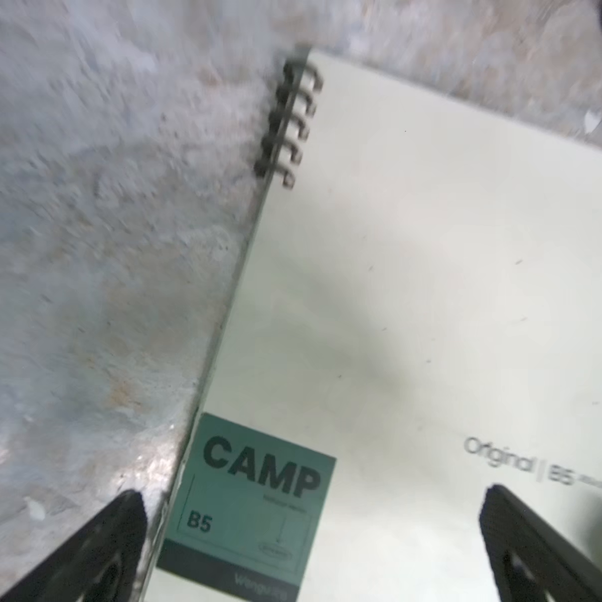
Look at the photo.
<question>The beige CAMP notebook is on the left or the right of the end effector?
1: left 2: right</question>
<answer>2</answer>
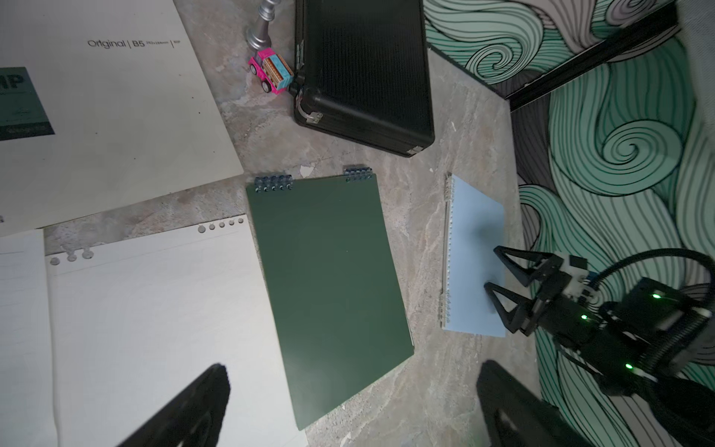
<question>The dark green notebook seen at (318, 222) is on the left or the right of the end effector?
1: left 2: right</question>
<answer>1</answer>
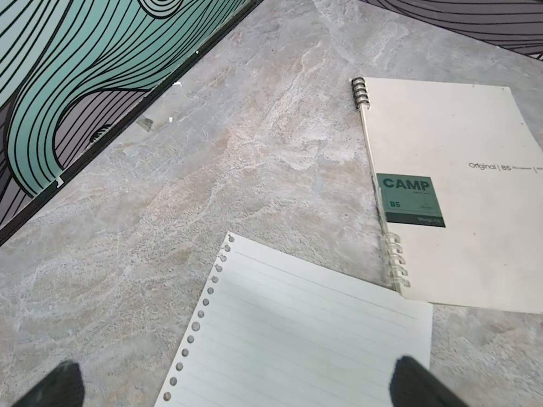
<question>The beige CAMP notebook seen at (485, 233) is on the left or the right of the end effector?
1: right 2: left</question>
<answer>1</answer>
